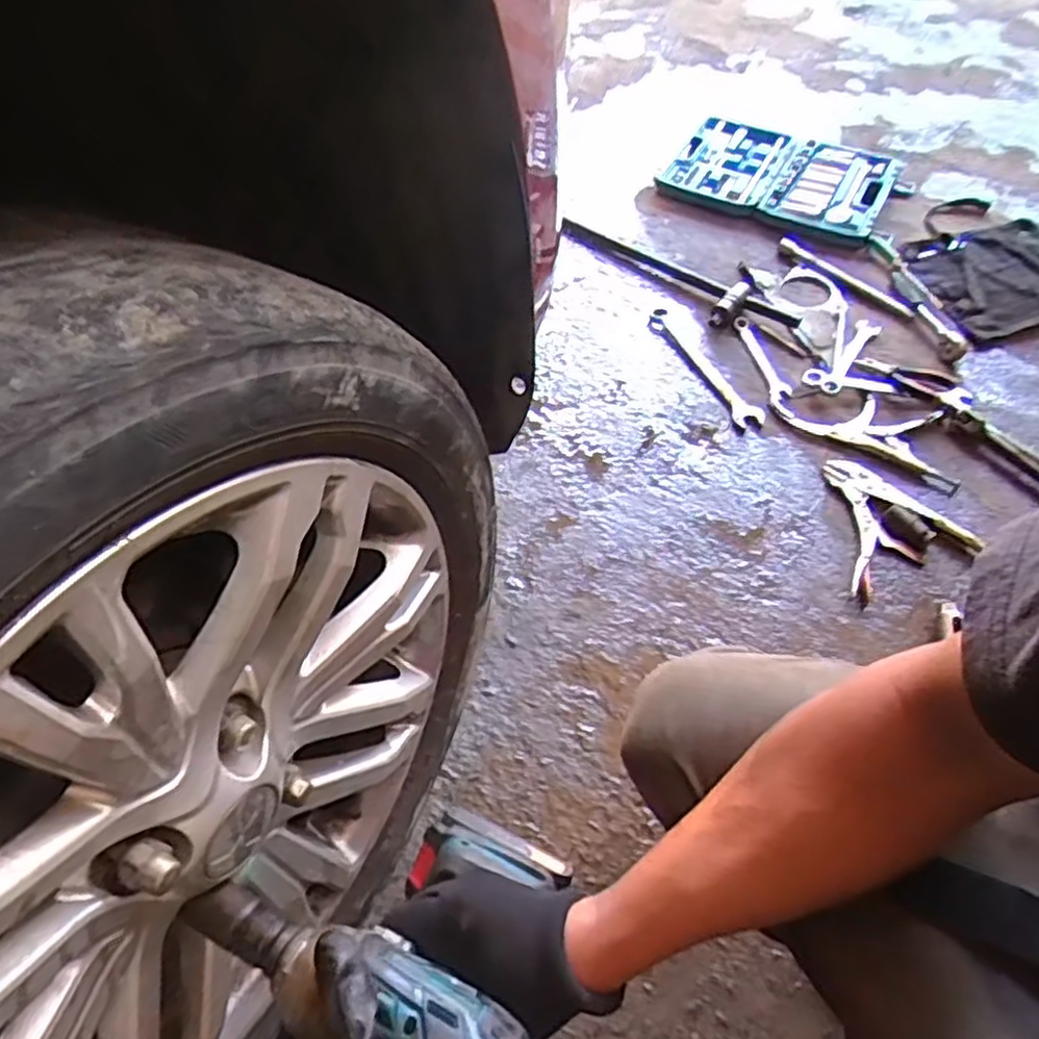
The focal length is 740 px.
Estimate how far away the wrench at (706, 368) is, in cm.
109.7
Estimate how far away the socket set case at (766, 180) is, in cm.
130.9
